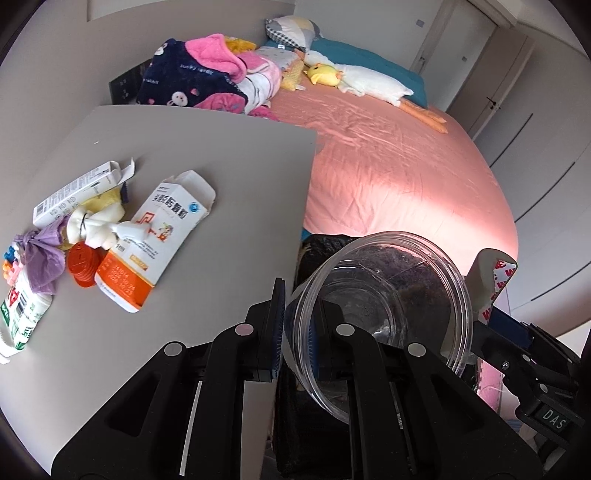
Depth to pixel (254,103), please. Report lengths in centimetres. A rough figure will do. 62 centimetres
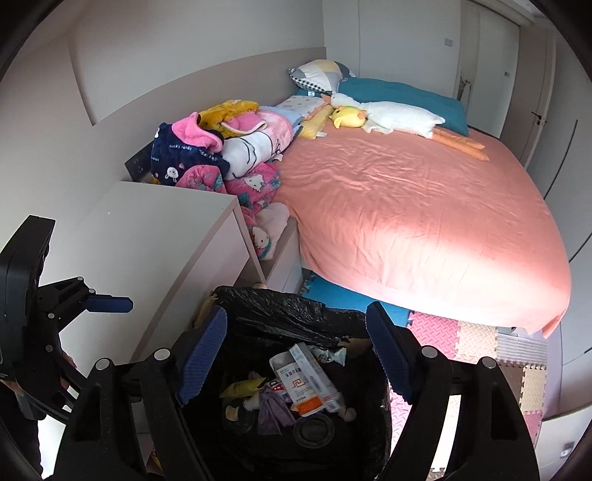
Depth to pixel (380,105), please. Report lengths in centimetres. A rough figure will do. 114 centimetres
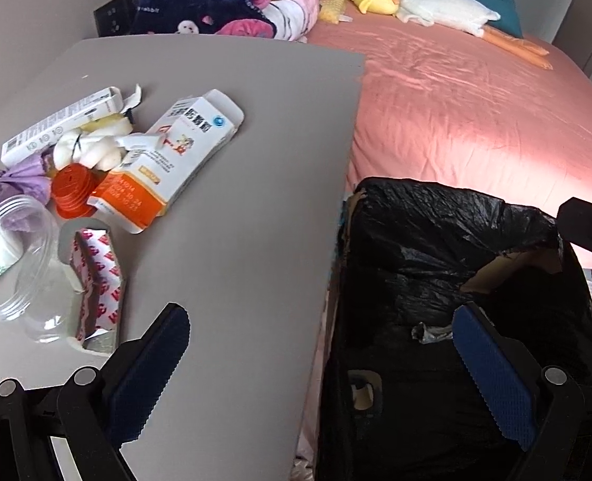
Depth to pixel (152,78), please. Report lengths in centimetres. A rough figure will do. 31 centimetres
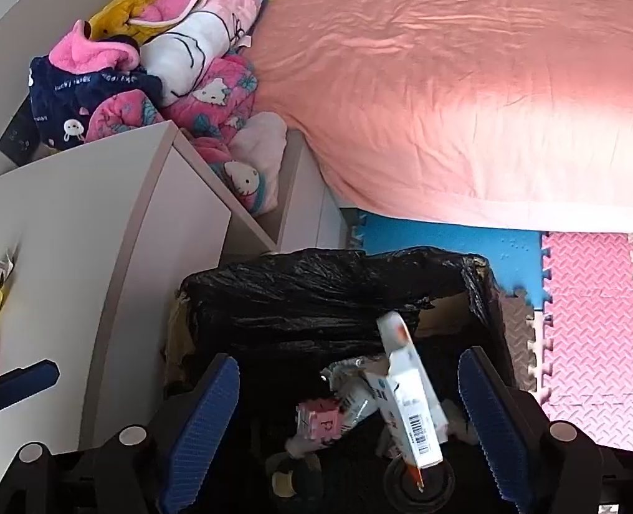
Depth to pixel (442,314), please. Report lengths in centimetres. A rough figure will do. 43 centimetres
